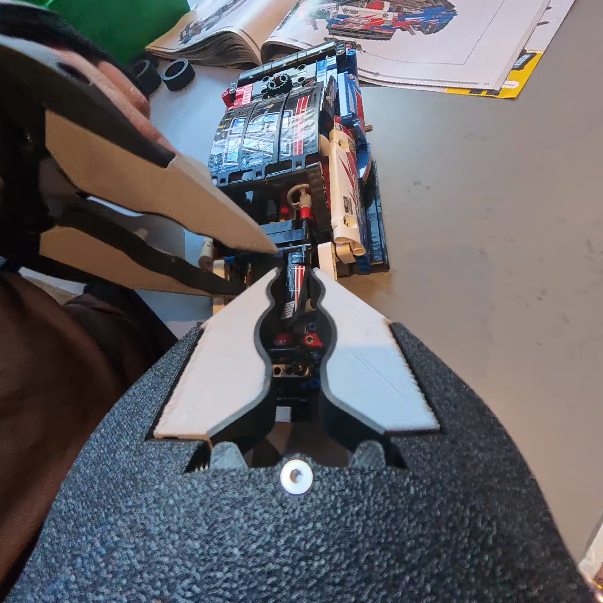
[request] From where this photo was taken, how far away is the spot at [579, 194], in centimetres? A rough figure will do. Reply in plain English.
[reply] The distance from the camera to the spot at [579, 194] is 18cm.
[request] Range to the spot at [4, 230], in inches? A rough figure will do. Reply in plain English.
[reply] In this image, the depth of the spot at [4, 230] is roughly 5in.
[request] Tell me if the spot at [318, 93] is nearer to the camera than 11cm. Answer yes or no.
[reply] No
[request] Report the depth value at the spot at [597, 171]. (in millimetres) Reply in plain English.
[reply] Along the camera's viewing axis, the spot at [597, 171] is 177mm out.
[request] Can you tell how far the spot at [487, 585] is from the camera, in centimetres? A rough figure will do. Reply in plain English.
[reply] Measured from the camera, the spot at [487, 585] is 4cm away.
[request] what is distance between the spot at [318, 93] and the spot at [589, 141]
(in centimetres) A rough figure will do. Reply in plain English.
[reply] The distance from the spot at [318, 93] to the spot at [589, 141] is 18cm.
